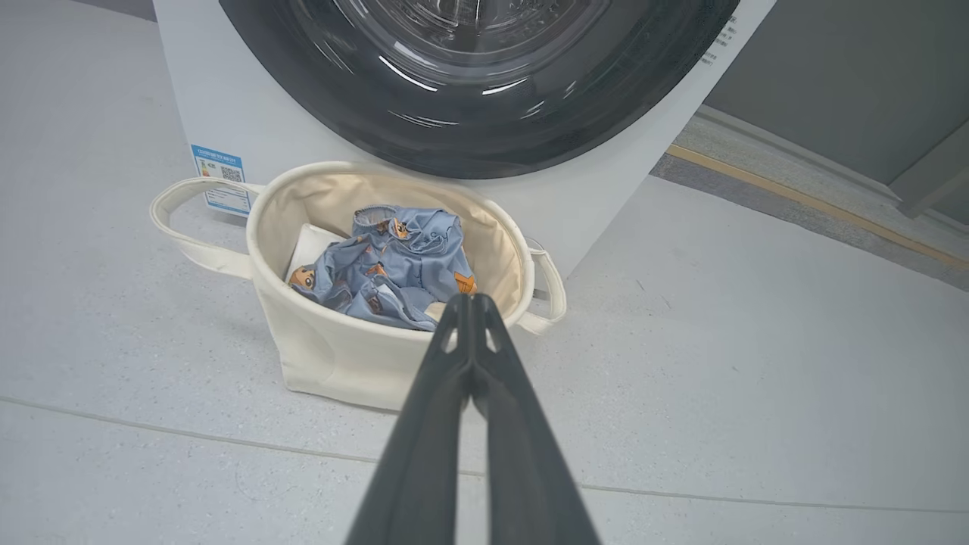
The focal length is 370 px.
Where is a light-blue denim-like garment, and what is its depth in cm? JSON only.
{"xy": [391, 247], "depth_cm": 42.2}
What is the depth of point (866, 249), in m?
1.44
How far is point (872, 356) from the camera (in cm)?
94.9
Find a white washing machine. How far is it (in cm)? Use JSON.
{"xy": [526, 99], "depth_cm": 41.2}
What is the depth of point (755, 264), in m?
1.07
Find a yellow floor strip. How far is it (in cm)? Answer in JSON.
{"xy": [742, 175], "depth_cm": 121.9}
